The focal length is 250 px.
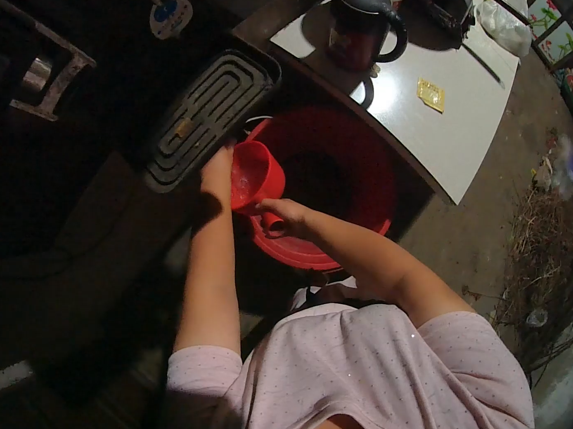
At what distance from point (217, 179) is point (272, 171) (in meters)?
0.179

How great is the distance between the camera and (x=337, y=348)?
0.246 meters

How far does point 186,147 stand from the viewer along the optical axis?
0.225 meters

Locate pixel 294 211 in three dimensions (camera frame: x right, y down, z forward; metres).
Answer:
(0.014, -0.006, 0.438)

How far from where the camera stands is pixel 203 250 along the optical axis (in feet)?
1.040

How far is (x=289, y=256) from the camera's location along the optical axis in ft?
2.555

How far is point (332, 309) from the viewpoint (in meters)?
0.352

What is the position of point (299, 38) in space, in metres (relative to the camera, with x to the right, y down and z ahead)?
(0.052, -0.514, 0.611)

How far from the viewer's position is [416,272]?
0.927ft

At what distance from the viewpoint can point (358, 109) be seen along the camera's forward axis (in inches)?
24.96

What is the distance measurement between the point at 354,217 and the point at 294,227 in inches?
48.24

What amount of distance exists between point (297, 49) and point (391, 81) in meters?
0.801

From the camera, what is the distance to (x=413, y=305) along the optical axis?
259mm

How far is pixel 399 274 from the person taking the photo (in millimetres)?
295

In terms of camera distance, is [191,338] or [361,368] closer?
[361,368]

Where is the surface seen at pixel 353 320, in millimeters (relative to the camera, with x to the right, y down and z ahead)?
(79, 123, 270)

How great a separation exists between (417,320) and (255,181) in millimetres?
503

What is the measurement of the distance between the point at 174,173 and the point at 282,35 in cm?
63.6

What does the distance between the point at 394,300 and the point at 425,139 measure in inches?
19.89
